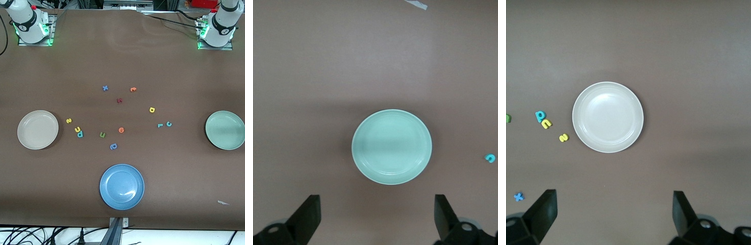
What direction, left or right, puts the gripper in line with the green plate @ column 392, row 146? right
Would the gripper still be short of the green plate @ column 392, row 146 after advancing 21 centimetres in the direction it points? yes
